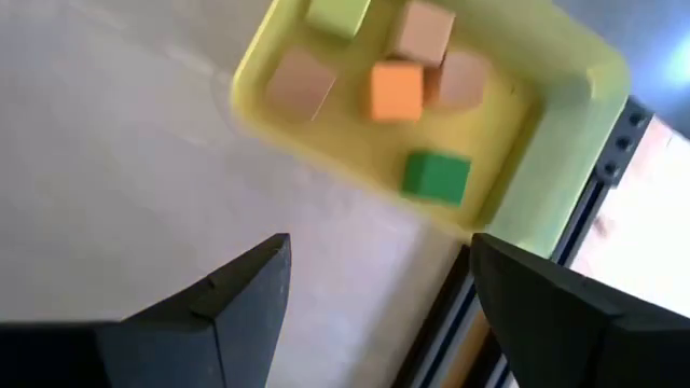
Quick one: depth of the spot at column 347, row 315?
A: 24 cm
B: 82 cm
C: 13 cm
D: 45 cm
A

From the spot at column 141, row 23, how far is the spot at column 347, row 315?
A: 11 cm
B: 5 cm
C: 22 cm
C

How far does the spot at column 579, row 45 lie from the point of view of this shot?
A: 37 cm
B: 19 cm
B

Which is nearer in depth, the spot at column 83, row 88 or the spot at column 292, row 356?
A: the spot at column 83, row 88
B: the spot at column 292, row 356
A

